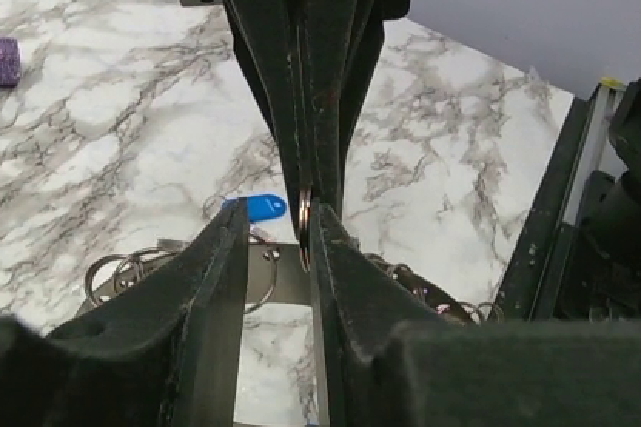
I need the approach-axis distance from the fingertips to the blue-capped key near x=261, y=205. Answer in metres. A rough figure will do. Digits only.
0.16

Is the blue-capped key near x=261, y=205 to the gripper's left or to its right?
left

